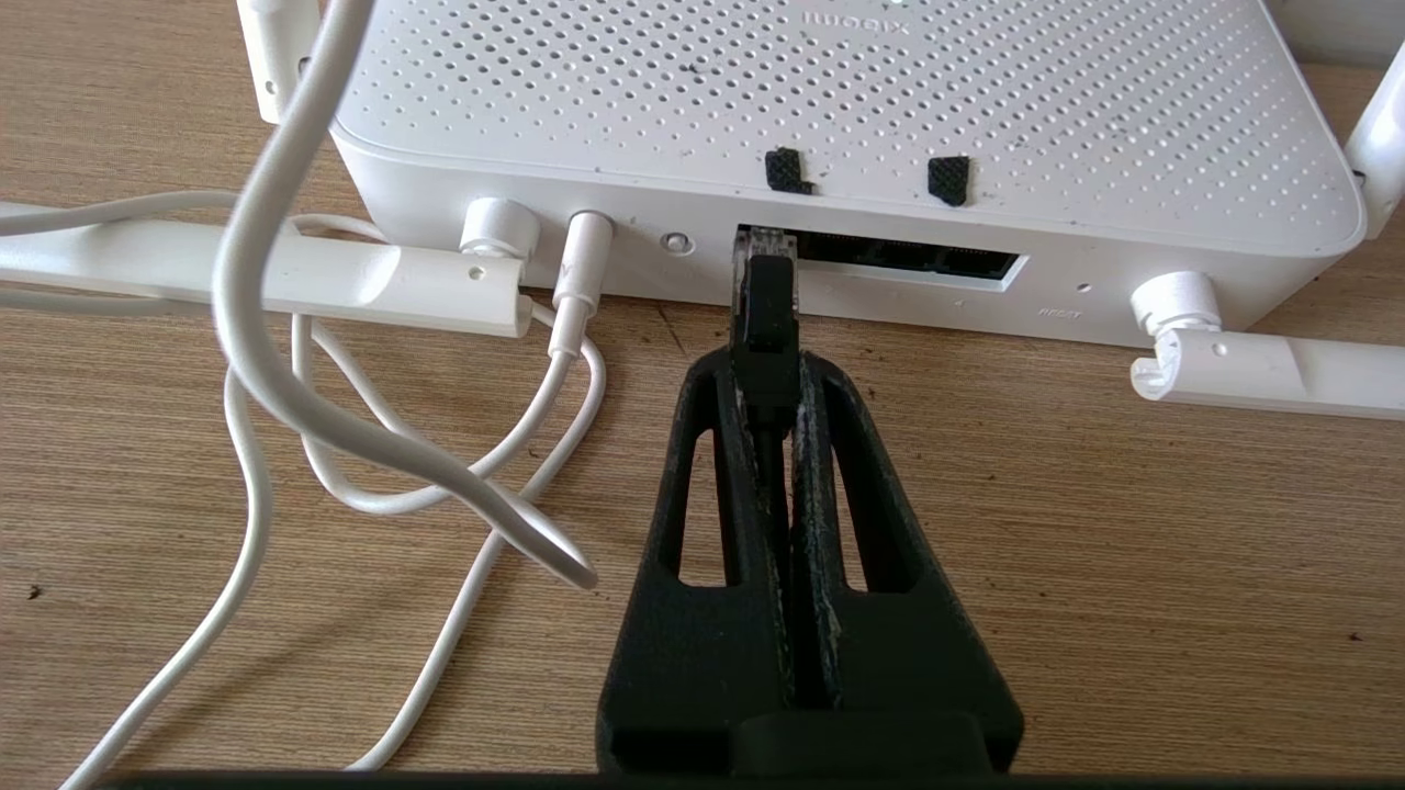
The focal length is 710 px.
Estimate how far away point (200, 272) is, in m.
0.127
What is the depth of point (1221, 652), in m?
0.133
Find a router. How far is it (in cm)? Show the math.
Location: (1124, 111)
Edge pixels: (350, 172), (1351, 172)
Size in pixels = 1351 − 350 = 1001 px
True size ≈ 20.1 cm
Distance from the camera = focal length × true size / size in pixels = 710 × 20.1 / 1001 = 14.3 cm
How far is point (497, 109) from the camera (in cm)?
13.6
